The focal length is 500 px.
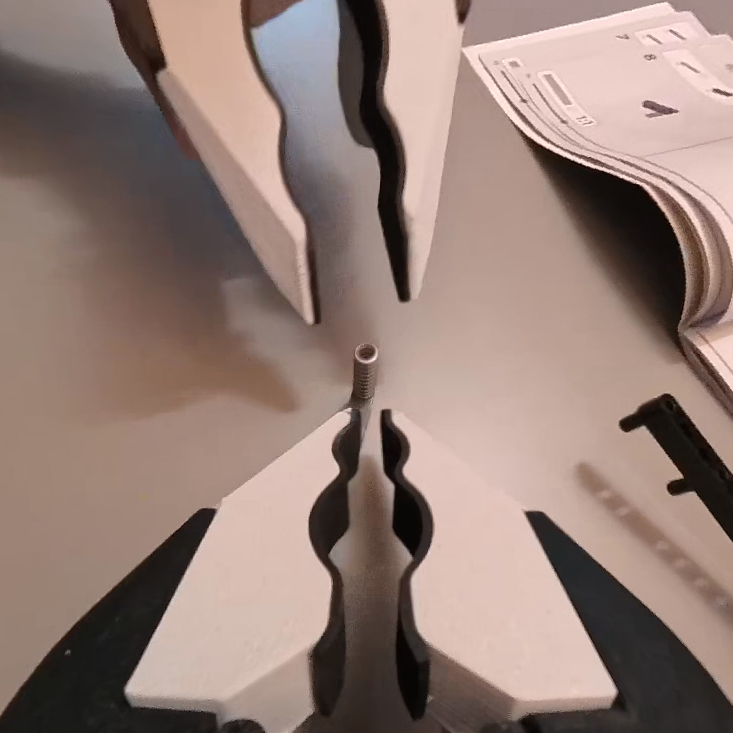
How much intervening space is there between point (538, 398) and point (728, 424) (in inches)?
2.76

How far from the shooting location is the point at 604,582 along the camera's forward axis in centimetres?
7.4

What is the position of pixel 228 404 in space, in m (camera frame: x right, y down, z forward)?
(-0.048, 0.016, 0.176)

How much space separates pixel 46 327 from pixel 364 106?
133 millimetres

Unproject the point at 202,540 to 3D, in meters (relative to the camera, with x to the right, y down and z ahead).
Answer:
(-0.028, 0.031, 0.083)

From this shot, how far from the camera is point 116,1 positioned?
11.8 cm

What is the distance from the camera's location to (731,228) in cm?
17.7

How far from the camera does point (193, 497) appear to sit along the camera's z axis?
0.516 ft

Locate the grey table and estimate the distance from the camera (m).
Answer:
[95, 248], 0.208 m

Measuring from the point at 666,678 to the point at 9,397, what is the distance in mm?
199

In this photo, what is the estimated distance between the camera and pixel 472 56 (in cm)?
28.1

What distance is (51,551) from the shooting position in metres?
0.146

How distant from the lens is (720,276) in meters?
0.180

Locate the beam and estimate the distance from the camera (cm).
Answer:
[732, 527], 13.6 cm

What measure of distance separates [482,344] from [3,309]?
6.91 inches

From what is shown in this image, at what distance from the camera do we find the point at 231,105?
0.127 meters
